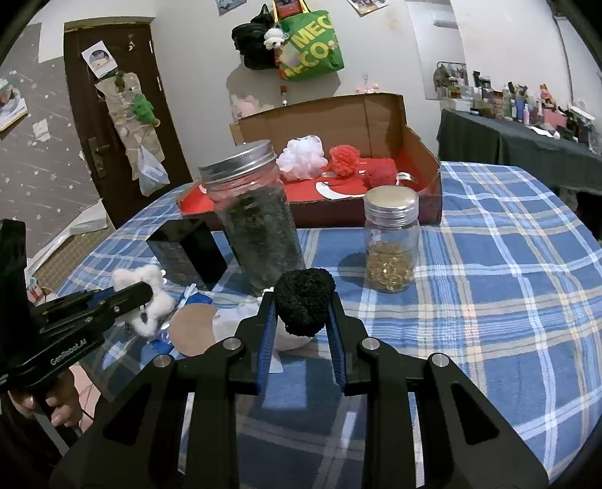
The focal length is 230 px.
Operator: How far is the small jar at (391,228) from me, looking through this camera?
Robot: 0.148 m
Operator: To grasp the black fuzzy ball, what opening width is needed?
Robot: 0.025 m
Operator: What's the z-distance of the black fuzzy ball from the camera?
Robot: 0.105 m
